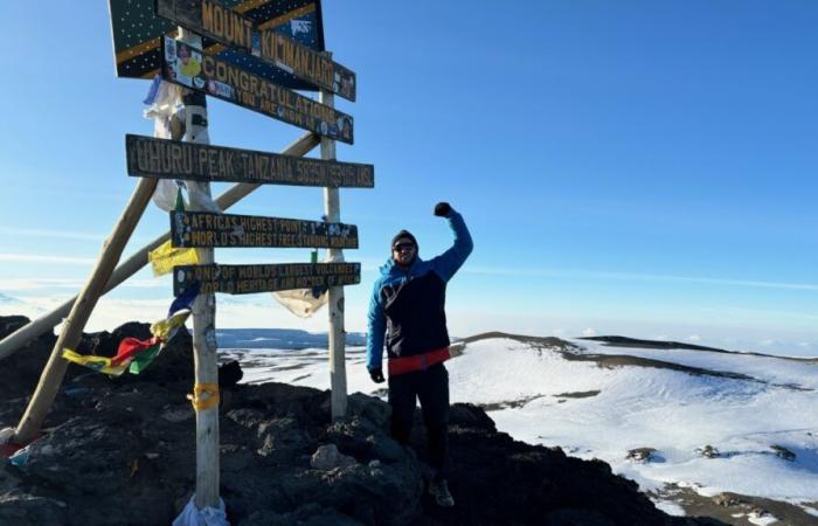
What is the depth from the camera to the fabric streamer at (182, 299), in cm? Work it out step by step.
Edges: (198, 282), (167, 316)
Physical size across the line of sight ≈ 36.8 cm
Size in the image = sqrt((198 - 167)^2 + (316 - 282)^2) = 46 px
Focal length ≈ 590 px
Depth = focal length * physical size / size in the image = 590 * 36.8 / 46 = 472.0 cm
